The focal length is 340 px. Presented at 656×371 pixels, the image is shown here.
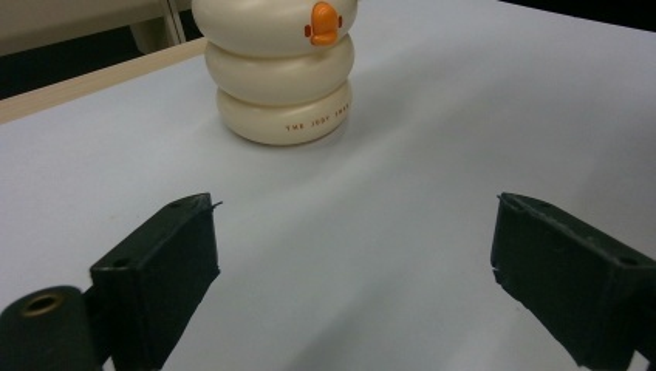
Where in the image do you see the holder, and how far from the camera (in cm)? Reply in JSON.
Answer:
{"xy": [280, 73], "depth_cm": 20.9}

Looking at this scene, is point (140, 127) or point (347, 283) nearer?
point (347, 283)

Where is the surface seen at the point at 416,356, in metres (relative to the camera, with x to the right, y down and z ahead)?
(0.039, 0.075, 0.147)

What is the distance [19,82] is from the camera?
1607 mm

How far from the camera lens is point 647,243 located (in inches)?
7.42

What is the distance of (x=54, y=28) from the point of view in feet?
4.141

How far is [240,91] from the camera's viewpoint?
0.221 metres

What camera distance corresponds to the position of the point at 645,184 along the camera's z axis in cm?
22.1

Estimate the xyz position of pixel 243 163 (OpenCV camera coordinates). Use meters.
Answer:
(-0.059, -0.016, 0.234)

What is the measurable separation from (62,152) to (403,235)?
24.4 centimetres

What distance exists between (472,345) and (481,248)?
0.183 feet

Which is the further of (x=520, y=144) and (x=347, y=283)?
(x=520, y=144)

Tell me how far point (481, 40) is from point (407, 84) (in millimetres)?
143

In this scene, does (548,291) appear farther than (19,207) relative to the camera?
No

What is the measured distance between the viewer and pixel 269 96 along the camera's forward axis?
0.714 ft

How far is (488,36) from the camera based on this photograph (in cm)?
39.4

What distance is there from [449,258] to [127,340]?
158mm

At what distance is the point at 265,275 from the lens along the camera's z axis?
17.4 centimetres
